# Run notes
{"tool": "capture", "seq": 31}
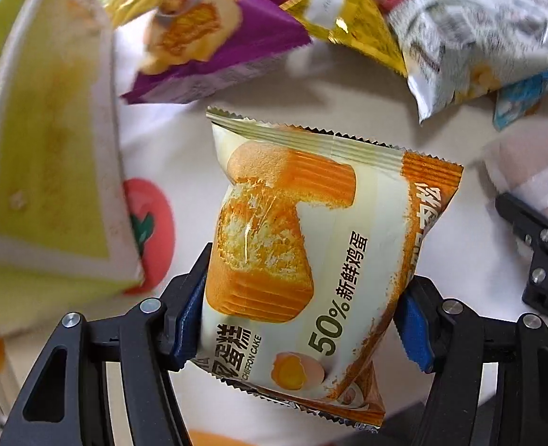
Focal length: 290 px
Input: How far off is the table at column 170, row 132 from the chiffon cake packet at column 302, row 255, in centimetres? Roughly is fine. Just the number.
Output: 16
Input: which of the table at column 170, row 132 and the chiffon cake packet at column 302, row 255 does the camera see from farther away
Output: table
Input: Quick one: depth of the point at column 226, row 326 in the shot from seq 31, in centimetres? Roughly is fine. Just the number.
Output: 8
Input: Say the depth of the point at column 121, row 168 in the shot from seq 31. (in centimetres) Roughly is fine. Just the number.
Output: 20
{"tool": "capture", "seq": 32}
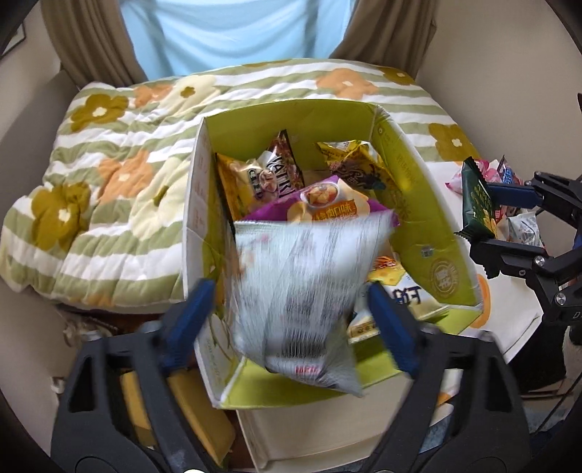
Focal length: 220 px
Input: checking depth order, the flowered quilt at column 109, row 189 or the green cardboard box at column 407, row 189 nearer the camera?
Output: green cardboard box
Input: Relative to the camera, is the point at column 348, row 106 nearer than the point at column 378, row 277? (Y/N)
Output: N
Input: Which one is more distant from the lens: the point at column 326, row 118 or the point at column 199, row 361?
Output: point at column 326, row 118
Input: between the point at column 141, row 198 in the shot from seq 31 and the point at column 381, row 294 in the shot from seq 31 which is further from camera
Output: point at column 141, row 198 in the shot from seq 31
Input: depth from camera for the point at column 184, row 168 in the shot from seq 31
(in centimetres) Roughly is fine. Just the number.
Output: 19
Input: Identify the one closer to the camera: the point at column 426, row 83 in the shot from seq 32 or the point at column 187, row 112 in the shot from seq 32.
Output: point at column 187, row 112 in the shot from seq 32
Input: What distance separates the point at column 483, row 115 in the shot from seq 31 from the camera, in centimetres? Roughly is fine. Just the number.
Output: 16
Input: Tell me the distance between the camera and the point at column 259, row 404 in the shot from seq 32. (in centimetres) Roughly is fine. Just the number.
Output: 12
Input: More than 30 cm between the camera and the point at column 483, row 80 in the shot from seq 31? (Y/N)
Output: N
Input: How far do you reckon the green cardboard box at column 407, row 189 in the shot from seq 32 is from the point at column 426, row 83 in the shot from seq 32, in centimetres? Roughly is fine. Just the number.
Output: 131
